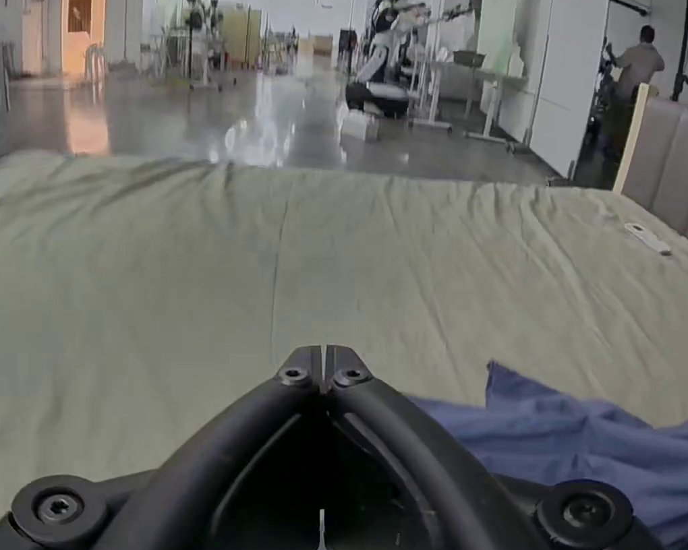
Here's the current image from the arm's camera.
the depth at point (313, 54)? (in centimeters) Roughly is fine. 626 cm
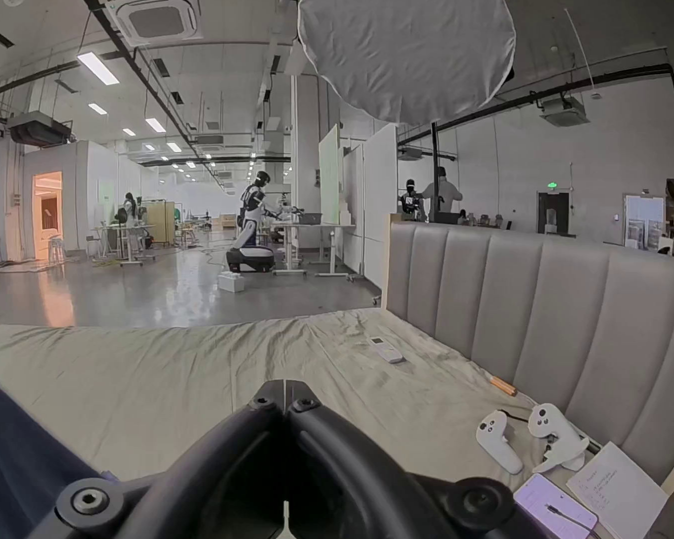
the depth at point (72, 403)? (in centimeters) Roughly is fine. 38 cm
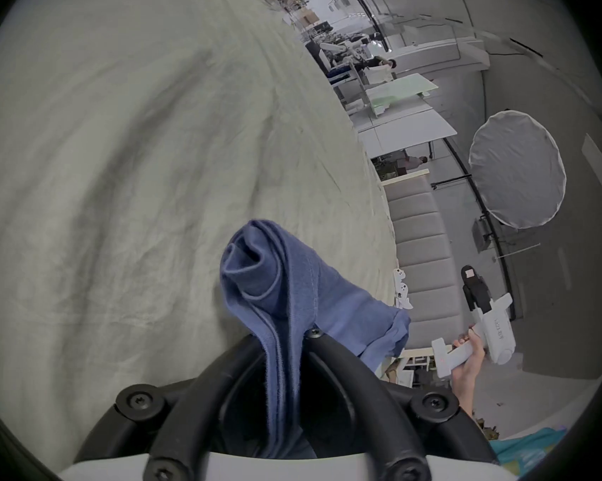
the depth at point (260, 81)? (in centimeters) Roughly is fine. 21 cm
